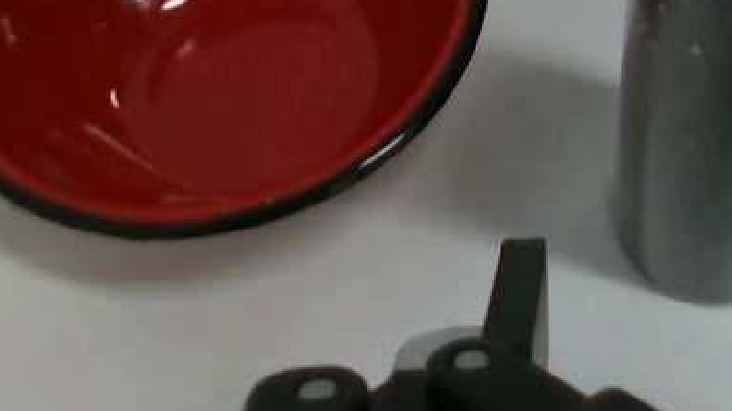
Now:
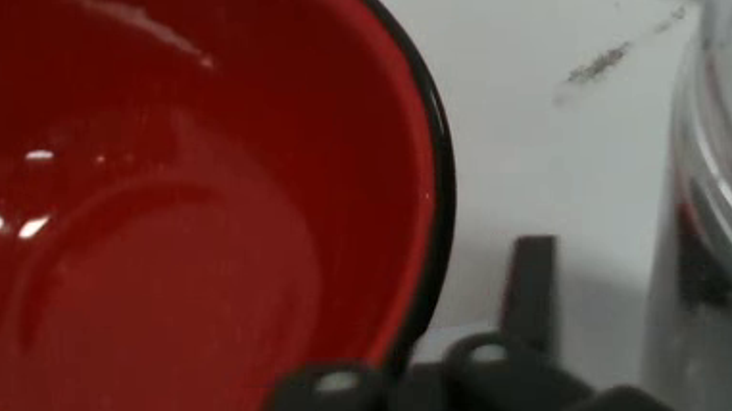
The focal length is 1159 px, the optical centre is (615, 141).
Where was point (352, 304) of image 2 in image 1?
[406, 73]
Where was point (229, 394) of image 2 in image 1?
[312, 136]
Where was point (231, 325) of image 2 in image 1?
[313, 90]
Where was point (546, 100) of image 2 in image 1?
out of view
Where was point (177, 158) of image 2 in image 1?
out of view
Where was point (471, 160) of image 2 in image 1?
out of view
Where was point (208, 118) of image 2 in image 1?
out of view
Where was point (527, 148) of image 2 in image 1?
out of view
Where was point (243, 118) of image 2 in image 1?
out of view
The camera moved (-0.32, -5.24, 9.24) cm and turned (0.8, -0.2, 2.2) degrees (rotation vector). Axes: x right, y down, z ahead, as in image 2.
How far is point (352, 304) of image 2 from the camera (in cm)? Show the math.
Match in image 1: (406, 73)
Lens distortion: small
Without the rotation = (406, 73) rotated by (-0.8, 0.2, -2.2) degrees = (408, 97)
Disparity in y = 97 - 304 = -207 px
Pixels from centre = 97 - 141 = -44 px
Depth = (focal length · move down - pixels from centre · move ahead) / disparity = (1159 · (-5.24) - (-44) · 9.24) / (-207) = (-6073.16 - (-406.56)) / (-207) = -5666.6 / (-207) = 27.4 cm
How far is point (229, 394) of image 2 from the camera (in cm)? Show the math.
Match in image 1: (312, 136)
Lens distortion: small
Without the rotation = (312, 136) rotated by (-0.8, 0.2, -2.2) degrees = (317, 164)
Disparity in y = 164 - 394 = -230 px
Pixels from centre = 164 - 141 = 23 px
Depth = (focal length · move down - pixels from centre · move ahead) / disparity = (1159 · (-5.24) - 23 · 9.24) / (-230) = (-6073.16 - 212.52) / (-230) = -6285.68 / (-230) = 27.3 cm
